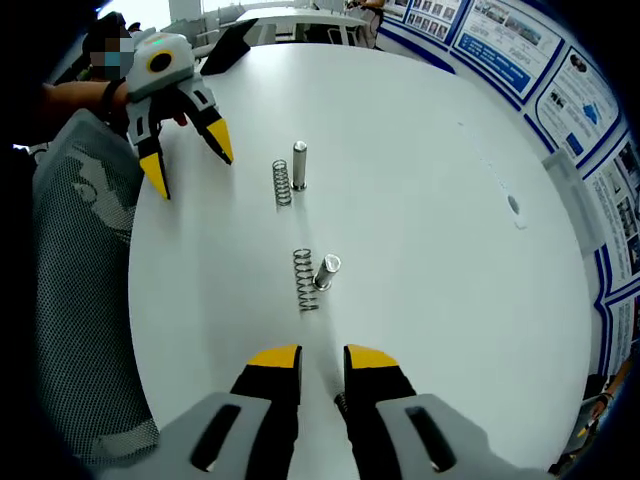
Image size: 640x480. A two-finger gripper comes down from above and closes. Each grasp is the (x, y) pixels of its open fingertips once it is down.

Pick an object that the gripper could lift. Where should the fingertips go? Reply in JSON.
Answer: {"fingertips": [[289, 149], [300, 193]]}

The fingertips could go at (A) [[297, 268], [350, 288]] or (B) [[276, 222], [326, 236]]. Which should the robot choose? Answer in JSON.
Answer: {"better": "A", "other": "misses"}

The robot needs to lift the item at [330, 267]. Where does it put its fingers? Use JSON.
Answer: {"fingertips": [[317, 300], [332, 252]]}

